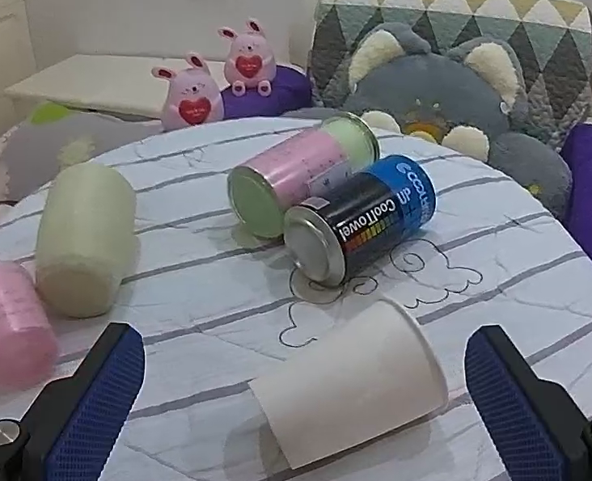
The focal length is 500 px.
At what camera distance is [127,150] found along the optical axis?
0.552m

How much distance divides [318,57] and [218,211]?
2.631ft

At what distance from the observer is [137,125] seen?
120.6 centimetres

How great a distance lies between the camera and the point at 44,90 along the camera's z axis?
145.8 cm

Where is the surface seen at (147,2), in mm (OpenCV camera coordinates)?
(-511, -804, 1507)

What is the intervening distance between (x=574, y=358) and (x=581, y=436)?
0.851 feet

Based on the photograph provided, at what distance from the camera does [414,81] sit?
0.941m

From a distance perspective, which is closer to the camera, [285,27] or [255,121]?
[255,121]

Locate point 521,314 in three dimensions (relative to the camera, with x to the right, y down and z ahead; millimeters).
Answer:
(159, 55, 327)

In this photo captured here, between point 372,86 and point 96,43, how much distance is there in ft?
4.128

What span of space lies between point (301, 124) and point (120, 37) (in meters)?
1.384

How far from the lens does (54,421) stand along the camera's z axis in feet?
0.256

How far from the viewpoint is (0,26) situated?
1676mm

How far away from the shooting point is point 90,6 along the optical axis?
1.616 meters

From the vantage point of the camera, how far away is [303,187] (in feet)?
1.281

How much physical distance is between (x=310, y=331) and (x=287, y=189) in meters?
0.113

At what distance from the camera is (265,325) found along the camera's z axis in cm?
33.8

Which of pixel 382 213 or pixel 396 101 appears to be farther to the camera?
pixel 396 101

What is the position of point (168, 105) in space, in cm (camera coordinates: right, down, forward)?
(-22.8, -23.8, 84.5)

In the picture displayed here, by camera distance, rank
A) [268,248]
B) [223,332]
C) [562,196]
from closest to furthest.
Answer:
[223,332] → [268,248] → [562,196]

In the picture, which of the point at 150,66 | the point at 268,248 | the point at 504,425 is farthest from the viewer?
the point at 150,66

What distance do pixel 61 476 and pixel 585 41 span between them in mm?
1154
